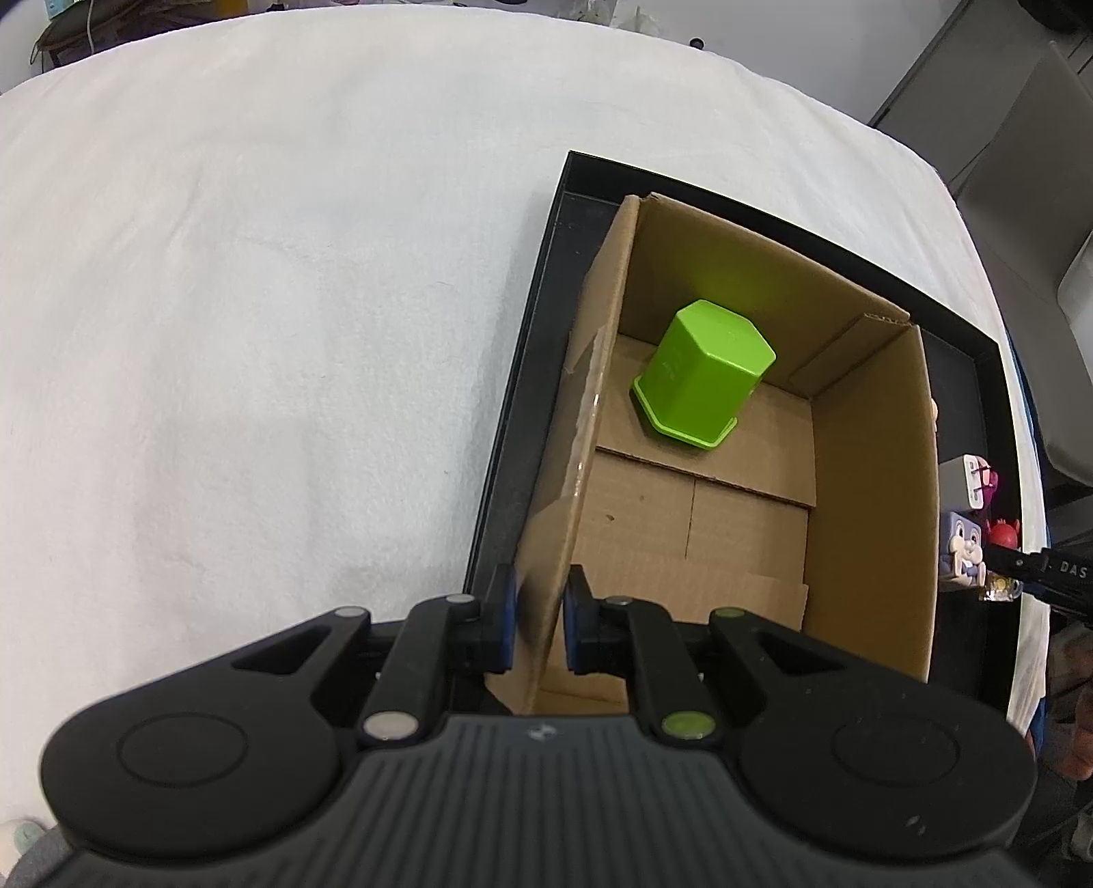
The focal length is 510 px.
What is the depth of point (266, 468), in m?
0.22
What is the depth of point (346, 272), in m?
0.27
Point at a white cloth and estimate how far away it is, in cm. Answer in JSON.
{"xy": [271, 232], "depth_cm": 26.6}
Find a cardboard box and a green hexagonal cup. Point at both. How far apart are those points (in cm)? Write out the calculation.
Cardboard box: pixel (806, 522), depth ≈ 25.1 cm
Green hexagonal cup: pixel (711, 358), depth ≈ 20.3 cm
Difference across the image ≈ 10.5 cm
Depth difference = 25.1 - 20.3 = 4.8 cm
Distance = √(difference across the image² + depth difference²) = √(10.5² + 4.8²) = 11.5 cm
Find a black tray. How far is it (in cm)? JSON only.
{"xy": [973, 417], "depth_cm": 32.5}
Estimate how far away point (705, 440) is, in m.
0.23
